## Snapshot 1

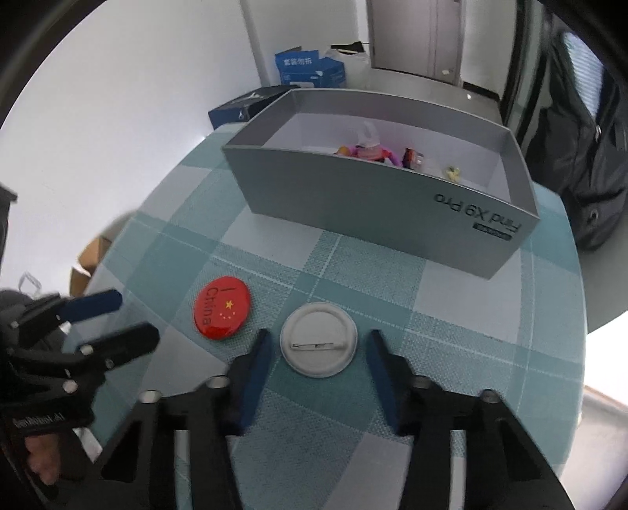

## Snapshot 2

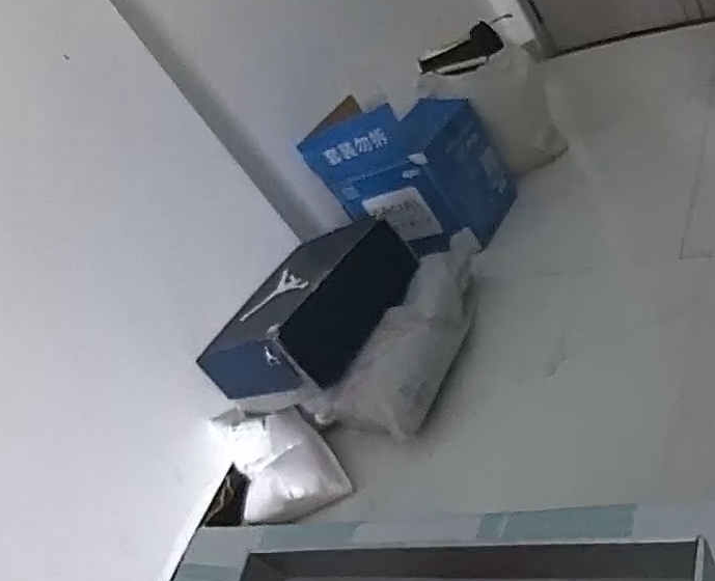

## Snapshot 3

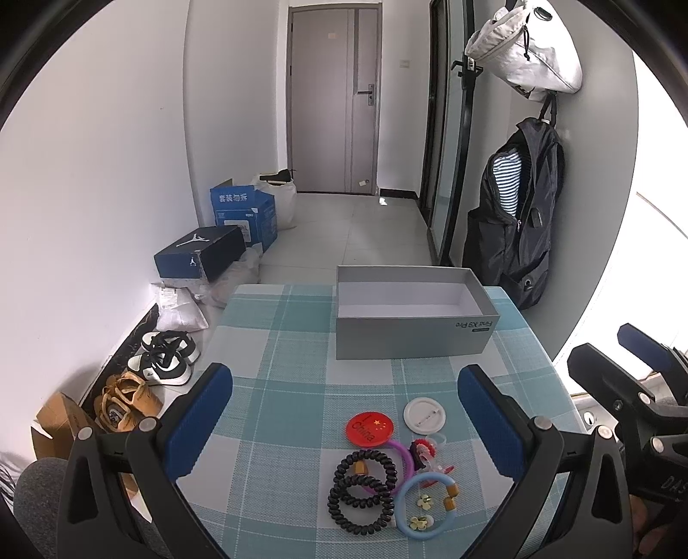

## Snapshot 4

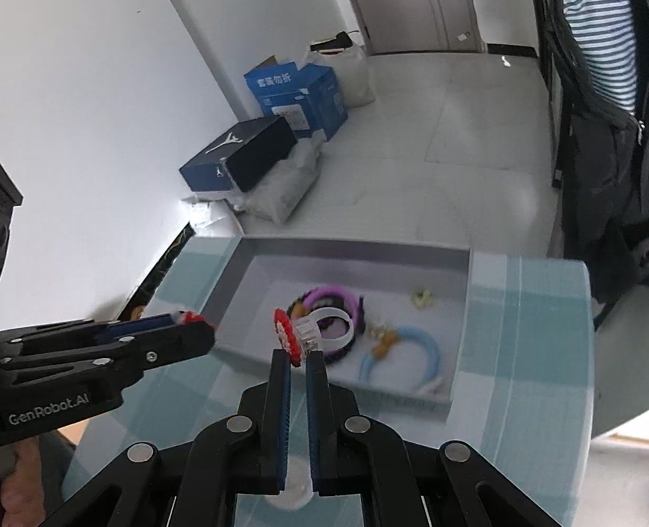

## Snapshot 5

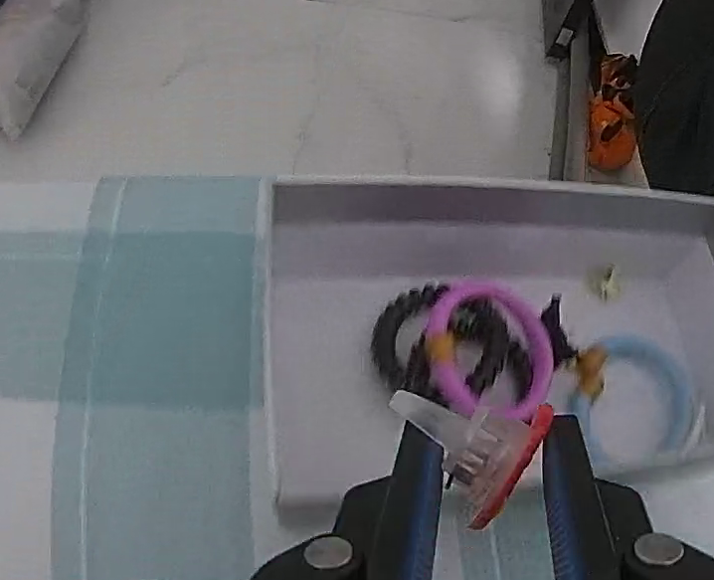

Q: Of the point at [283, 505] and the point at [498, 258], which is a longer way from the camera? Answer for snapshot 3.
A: The point at [498, 258].
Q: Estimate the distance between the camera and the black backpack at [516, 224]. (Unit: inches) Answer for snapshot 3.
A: 17.5 inches.
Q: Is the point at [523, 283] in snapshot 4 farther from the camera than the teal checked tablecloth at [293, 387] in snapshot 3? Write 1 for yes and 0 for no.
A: 0
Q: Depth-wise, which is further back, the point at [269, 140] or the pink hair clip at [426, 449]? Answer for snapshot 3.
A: The point at [269, 140].
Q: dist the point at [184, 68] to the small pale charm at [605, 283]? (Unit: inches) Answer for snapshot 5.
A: 32.3 inches.
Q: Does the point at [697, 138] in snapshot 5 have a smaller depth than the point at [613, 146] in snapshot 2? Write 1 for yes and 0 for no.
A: 1
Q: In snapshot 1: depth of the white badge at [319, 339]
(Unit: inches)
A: 5.0 inches.
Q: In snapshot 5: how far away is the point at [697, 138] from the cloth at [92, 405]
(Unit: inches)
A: 17.9 inches.
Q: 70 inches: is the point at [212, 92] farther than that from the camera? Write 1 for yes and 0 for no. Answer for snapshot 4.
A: 0
